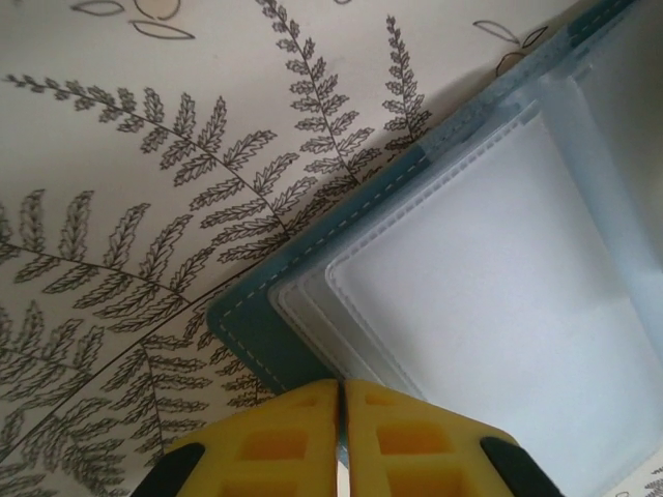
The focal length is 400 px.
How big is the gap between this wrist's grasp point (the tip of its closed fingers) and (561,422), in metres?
0.057

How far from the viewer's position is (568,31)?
0.088 meters

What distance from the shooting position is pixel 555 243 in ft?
0.300

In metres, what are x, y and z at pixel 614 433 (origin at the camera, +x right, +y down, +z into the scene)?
(0.076, 0.050, 0.108)

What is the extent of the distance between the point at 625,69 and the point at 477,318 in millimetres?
65

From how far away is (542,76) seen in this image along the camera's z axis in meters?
0.085

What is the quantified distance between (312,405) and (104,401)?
45 millimetres

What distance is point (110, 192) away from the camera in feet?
0.247

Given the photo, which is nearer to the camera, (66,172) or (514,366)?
(66,172)

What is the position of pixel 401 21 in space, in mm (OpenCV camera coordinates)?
(13, -46, 81)

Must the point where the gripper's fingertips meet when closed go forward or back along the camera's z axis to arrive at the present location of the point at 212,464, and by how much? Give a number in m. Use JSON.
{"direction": "back", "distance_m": 0.036}

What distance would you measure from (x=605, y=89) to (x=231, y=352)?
0.101m

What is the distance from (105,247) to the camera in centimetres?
7.8

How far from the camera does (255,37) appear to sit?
7.5cm

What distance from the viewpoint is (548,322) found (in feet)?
0.311

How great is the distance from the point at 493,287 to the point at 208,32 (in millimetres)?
77

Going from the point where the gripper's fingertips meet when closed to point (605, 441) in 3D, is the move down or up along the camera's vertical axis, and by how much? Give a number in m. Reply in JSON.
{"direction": "down", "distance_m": 0.017}

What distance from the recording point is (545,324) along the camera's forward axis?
9.5 cm

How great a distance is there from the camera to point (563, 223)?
0.091 m

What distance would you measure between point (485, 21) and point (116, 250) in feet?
0.293

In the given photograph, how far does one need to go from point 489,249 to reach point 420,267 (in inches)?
0.66

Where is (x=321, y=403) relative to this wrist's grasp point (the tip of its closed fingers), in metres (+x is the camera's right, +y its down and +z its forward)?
(-0.004, -0.005, -0.017)

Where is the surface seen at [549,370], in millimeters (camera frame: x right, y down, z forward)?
(52, 29, 97)
